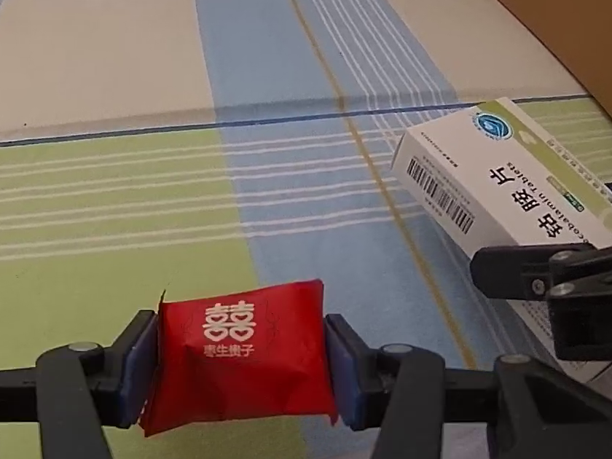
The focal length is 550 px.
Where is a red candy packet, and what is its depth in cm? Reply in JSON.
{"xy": [246, 355], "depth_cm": 13.2}
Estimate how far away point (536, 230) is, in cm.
17.5
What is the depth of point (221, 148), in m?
0.263
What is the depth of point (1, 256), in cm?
21.1
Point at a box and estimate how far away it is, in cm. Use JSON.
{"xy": [489, 174], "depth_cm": 19.3}
